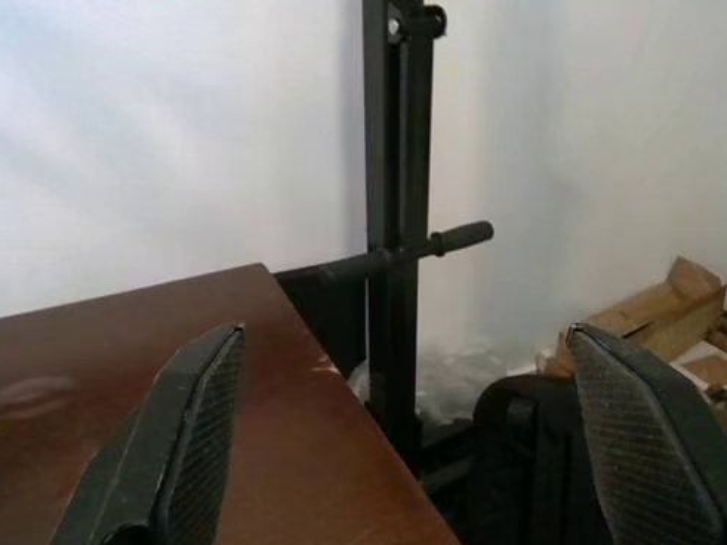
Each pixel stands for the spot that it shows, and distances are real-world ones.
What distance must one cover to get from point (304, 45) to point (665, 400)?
2.459ft

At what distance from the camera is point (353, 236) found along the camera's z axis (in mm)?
907

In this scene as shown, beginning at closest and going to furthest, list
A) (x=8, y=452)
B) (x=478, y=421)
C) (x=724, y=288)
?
(x=8, y=452)
(x=478, y=421)
(x=724, y=288)

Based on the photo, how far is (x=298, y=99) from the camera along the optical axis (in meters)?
0.785

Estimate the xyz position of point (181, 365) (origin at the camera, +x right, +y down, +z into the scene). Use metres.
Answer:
(-0.028, 0.014, 0.092)

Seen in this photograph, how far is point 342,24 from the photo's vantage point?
76.5cm

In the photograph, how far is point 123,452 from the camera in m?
0.076

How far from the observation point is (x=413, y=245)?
729 millimetres

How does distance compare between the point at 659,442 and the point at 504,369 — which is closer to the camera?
the point at 659,442

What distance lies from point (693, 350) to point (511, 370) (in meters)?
0.341

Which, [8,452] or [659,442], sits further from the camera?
[8,452]

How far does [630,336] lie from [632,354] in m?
1.063

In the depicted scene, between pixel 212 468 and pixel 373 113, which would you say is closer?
pixel 212 468

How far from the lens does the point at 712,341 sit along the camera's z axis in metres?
1.145

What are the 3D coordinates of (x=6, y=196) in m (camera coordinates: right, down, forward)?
(-0.417, -0.089, 0.683)

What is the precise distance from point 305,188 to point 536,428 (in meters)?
0.452

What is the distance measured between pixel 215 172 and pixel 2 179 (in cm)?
24.7

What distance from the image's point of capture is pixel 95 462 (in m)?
0.082

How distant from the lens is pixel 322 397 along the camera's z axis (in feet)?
1.111

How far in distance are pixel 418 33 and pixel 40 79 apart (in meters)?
0.416

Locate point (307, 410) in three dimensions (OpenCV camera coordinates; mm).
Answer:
(-31, 75, 327)

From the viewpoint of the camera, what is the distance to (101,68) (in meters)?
0.670

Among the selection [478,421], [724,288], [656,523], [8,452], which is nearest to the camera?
[656,523]
